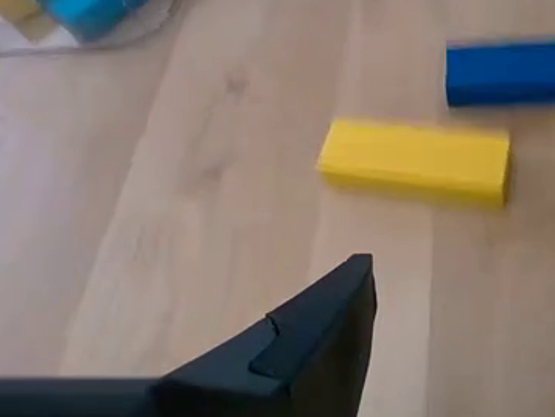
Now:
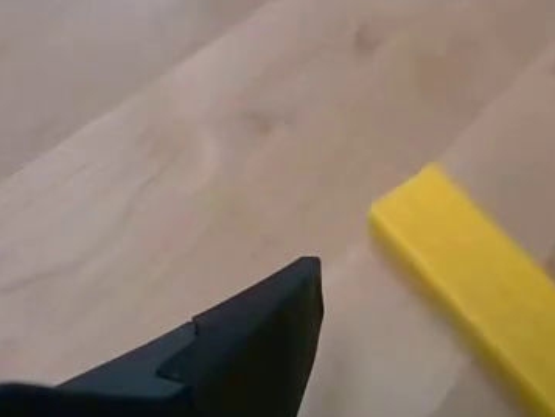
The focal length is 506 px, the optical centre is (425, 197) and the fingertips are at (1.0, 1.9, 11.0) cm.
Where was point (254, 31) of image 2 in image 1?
[159, 127]
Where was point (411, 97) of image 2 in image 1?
[292, 95]
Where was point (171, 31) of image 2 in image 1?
[96, 164]
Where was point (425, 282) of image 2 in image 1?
[386, 184]
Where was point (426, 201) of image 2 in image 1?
[347, 137]
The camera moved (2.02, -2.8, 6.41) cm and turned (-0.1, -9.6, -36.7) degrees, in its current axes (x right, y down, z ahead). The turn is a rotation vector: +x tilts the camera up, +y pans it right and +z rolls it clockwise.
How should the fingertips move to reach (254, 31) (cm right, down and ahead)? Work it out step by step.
In image 1: (159, 127)
Lens distortion: small
Without the rotation = (159, 127) rotated by (0.1, 9.6, 36.7) degrees = (341, 19)
Disparity in x = 341 - 254 = 87 px
Pixels from centre = 341 - 425 = -84 px
Depth = (focal length * move right - pixels from centre * move ahead) / disparity = (506 * 2.02 - (-84) * 6.41) / 87 = (1022.12 - (-538.44)) / 87 = 1560.56 / 87 = 17.9 cm
Right of the camera = (x - centre x) * depth / focal length = (254 - 425) * 17.9 / 506 = -6.0 cm
Down from the camera = (y - centre y) * depth / focal length = (31 - 197) * 17.9 / 506 = -5.9 cm
Offset = (right, down, depth) - fingertips = (-6.0, -5.9, 17.9) - (1.0, 1.9, 11.0) = (-7.0, -7.8, 6.9) cm
Between the fingers? no
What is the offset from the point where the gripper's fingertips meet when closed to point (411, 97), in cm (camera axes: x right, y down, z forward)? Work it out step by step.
In image 1: (292, 95)
Lens distortion: small
Without the rotation = (292, 95) rotated by (0.1, 9.6, 36.7) degrees = (459, 64)
Disparity in x = 459 - 411 = 48 px
Pixels from centre = 459 - 425 = 34 px
Depth = (focal length * move right - pixels from centre * move ahead) / disparity = (506 * 2.02 - 34 * 6.41) / 48 = (1022.12 - 217.94) / 48 = 804.18 / 48 = 16.8 cm
Right of the camera = (x - centre x) * depth / focal length = (411 - 425) * 16.8 / 506 = -0.5 cm
Down from the camera = (y - centre y) * depth / focal length = (97 - 197) * 16.8 / 506 = -3.3 cm
Offset = (right, down, depth) - fingertips = (-0.5, -3.3, 16.8) - (1.0, 1.9, 11.0) = (-1.5, -5.2, 5.8) cm
Between the fingers? no
